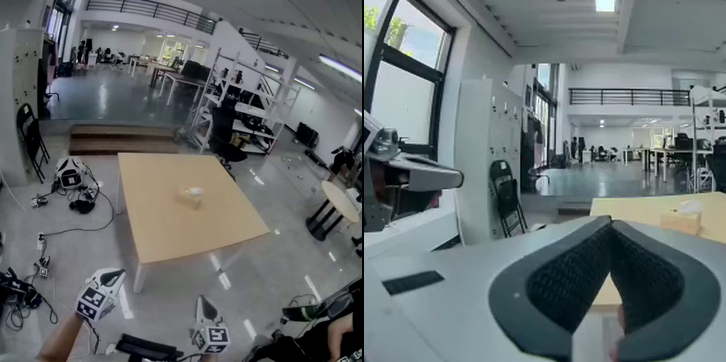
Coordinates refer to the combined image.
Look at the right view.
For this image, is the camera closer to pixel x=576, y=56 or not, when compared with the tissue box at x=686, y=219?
No
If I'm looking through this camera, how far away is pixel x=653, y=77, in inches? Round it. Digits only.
147
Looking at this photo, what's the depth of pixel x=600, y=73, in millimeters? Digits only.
4187
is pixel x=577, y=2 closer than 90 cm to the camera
No
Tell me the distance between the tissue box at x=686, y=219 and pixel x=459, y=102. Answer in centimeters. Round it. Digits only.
230
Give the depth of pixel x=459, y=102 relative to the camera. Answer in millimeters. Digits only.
2067
